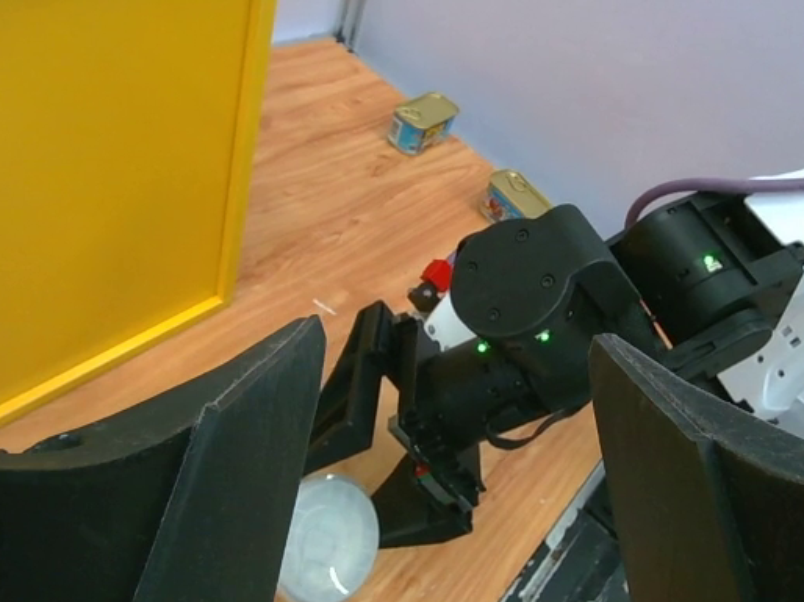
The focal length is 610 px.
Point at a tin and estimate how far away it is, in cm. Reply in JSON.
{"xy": [423, 119], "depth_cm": 81.1}
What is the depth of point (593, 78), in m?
0.81
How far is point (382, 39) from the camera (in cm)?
100.1
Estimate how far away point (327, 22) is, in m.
1.00
